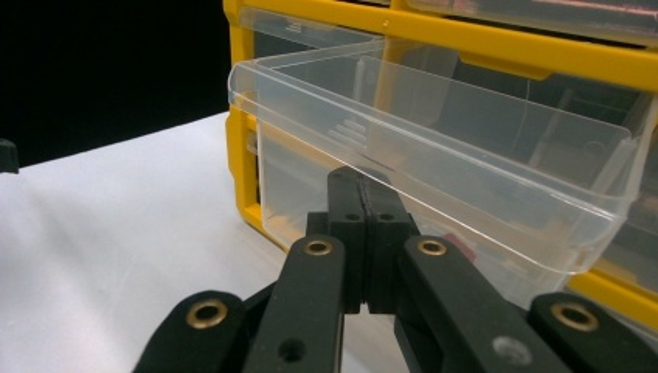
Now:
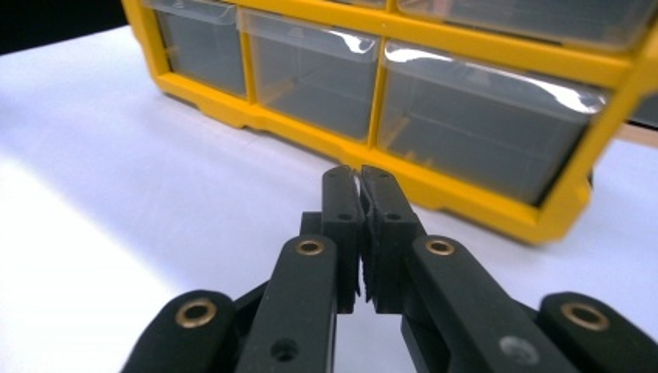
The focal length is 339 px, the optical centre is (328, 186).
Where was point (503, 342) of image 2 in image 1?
on the gripper
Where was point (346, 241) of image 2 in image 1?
on the gripper
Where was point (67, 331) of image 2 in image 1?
out of view
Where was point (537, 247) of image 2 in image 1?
out of view
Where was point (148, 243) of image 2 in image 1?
out of view
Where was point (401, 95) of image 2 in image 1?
hidden
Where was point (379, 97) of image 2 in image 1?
hidden
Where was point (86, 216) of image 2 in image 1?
out of view
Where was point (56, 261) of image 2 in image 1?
out of view
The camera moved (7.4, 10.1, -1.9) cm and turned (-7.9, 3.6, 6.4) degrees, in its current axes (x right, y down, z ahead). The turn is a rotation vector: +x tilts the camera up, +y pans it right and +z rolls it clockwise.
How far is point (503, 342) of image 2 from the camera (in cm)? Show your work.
Match in image 1: it moves with the camera, so can't triangulate
Estimated depth ≈ 4.8 cm
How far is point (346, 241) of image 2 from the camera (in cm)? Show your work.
Match in image 1: it moves with the camera, so can't triangulate
Estimated depth ≈ 8.1 cm
